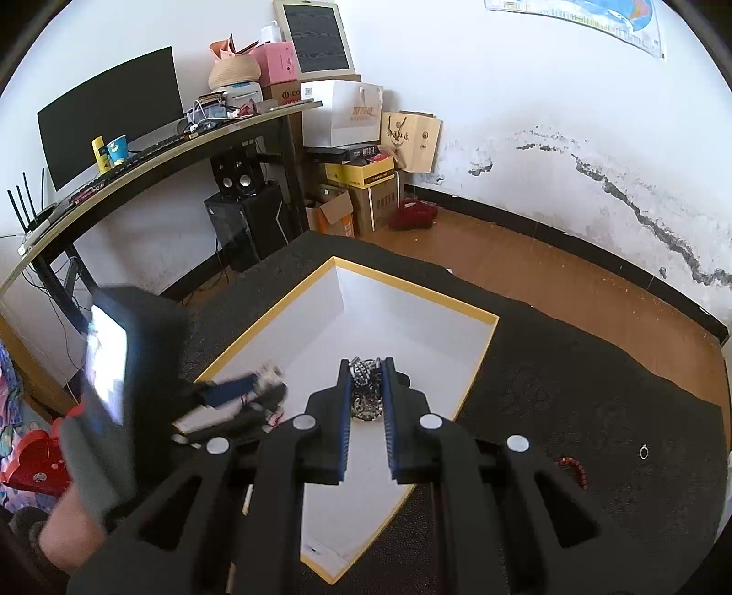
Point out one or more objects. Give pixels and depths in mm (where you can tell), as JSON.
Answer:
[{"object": "desk", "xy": [157, 162], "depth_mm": 479}, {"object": "red bead bracelet", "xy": [577, 468]}]

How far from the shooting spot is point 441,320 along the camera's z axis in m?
0.34

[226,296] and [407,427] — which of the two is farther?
[226,296]

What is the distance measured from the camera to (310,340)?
41.2 cm

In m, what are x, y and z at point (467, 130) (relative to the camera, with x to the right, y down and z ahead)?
(0.526, -0.901, 1.225)

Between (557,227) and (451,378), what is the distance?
4.425 feet

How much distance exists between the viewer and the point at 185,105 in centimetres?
74.8

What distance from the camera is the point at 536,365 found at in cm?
35.0

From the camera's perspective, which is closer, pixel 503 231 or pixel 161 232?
pixel 161 232

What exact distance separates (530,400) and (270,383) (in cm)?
32.2

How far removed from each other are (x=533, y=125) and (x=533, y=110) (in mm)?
76

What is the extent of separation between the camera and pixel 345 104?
1.05 metres

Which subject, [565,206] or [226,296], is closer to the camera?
[226,296]

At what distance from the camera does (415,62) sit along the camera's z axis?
1.09 m

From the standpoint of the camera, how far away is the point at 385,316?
15.95 inches

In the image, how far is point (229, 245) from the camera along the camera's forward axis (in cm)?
120.4

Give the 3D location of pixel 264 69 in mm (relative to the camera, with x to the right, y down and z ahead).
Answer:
(-472, -1052, 884)

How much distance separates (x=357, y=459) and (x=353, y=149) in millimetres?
1189
